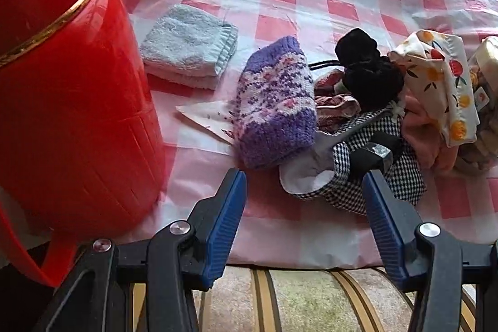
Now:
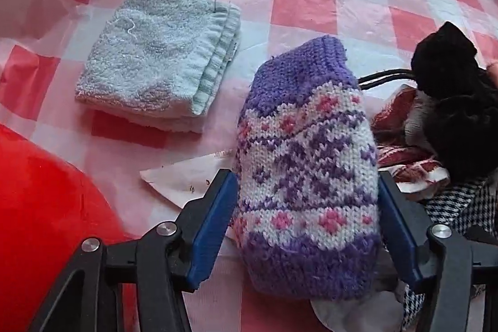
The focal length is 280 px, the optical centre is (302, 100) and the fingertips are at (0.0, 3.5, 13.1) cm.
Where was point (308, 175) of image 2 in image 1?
[278, 90]
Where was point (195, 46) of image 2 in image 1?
[214, 41]
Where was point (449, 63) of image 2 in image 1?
[355, 48]
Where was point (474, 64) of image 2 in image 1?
[374, 48]
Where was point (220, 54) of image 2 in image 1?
[227, 49]
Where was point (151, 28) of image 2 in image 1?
[186, 29]
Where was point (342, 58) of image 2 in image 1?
[297, 44]
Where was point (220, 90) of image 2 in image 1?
[225, 70]
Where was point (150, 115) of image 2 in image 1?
[187, 74]
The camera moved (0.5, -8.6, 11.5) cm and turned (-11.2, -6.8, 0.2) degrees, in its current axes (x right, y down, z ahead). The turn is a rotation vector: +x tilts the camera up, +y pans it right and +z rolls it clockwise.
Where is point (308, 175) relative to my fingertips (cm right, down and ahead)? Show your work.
Same point in image 1: (278, 90)
Lens distortion: small
Corrected for the turn = (278, 90) rotated by (11.2, 6.8, -0.2) degrees = (311, 34)
Shift in y = 34 - 175 = -141 px
Pixels from centre = 34 - 100 = -66 px
Depth = (focal length × move down - pixels from centre × move ahead) / shift = (280 × (-8.6) - (-66) × 11.5) / (-141) = (-2408 - (-759)) / (-141) = -1649 / (-141) = 11.7 cm
Right of the camera = (x - centre x) × depth / focal length = (308 - 302) × 11.7 / 280 = 0.3 cm
Down from the camera = (y - centre y) × depth / focal length = (175 - 100) × 11.7 / 280 = 3.1 cm
Offset = (right, down, depth) - fingertips = (0.3, 3.1, 11.7) - (0.0, 3.5, 13.1) = (0.3, -0.4, -1.4) cm
Between the fingers? yes
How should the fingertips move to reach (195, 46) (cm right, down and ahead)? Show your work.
Same point in image 1: (214, 41)
Lens distortion: small
Corrected for the turn = (214, 41) rotated by (11.2, 6.8, -0.2) degrees = (245, -16)
Shift in y = -16 - 46 = -62 px
Pixels from centre = -16 - 100 = -116 px
Depth = (focal length × move down - pixels from centre × move ahead) / shift = (280 × (-8.6) - (-116) × 11.5) / (-62) = (-2408 - (-1334)) / (-62) = -1074 / (-62) = 17.3 cm
Right of the camera ≈ -7.1 cm
Down from the camera ≈ -3.6 cm
Offset = (right, down, depth) - fingertips = (-7.1, -3.6, 17.3) - (0.0, 3.5, 13.1) = (-7.1, -7.1, 4.2) cm
Between the fingers? no
